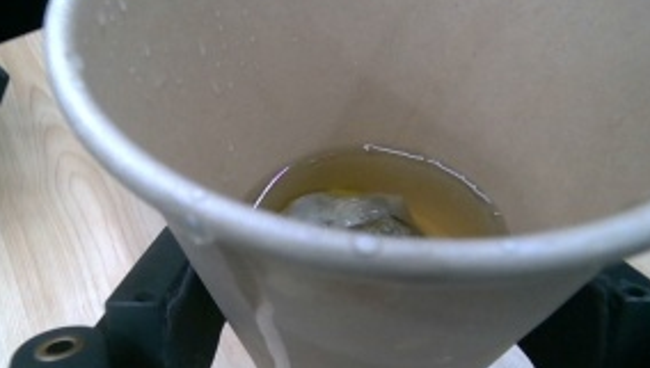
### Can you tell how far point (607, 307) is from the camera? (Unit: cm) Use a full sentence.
Point (607, 307) has a depth from the camera of 7.0 cm.

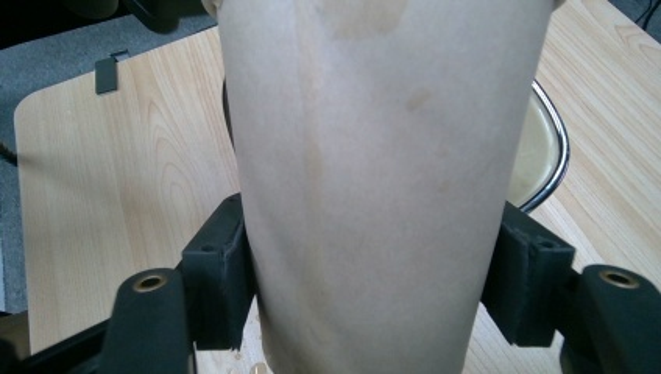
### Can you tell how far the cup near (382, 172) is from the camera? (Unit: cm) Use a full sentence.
The cup near (382, 172) has a depth from the camera of 5.5 cm.

